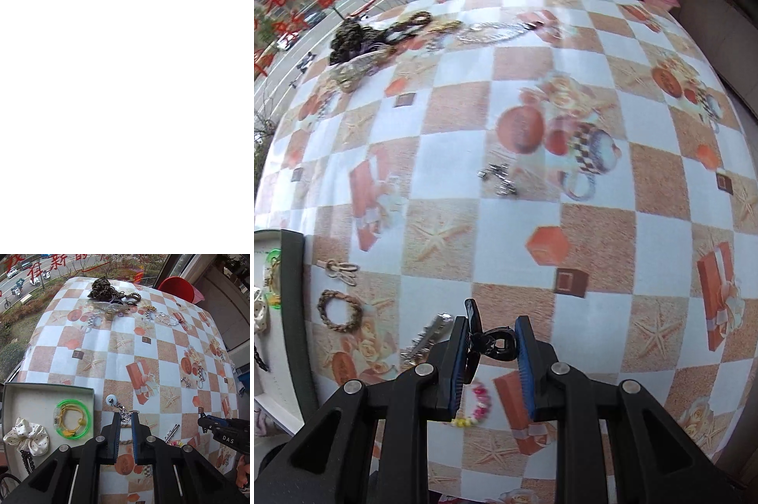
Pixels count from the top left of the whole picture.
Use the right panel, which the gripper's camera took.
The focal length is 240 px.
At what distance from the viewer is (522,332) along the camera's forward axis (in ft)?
0.342

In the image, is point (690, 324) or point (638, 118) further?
point (638, 118)

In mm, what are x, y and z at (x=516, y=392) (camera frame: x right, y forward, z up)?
(10, 173, -116)

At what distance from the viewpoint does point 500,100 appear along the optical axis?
19.6 centimetres

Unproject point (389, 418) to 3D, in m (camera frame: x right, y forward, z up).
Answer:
(-0.033, 0.050, -0.047)

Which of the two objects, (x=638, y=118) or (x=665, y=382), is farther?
(x=638, y=118)

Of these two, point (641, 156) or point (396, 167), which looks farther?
point (396, 167)

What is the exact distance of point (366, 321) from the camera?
191 millimetres

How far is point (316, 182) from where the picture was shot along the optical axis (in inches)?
8.33

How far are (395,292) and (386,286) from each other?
1.1 centimetres

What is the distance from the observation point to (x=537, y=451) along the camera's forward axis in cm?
16.5

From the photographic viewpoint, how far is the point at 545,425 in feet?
0.550

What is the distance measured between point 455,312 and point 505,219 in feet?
0.275

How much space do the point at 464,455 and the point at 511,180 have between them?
0.264 meters

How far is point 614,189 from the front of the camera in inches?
7.04

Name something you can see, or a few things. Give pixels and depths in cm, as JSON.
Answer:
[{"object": "worktop", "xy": [458, 217], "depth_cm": 19.0}, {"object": "black clip", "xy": [493, 342], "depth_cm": 11.4}]

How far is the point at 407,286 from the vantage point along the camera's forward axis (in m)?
0.190

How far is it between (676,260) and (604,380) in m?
0.119
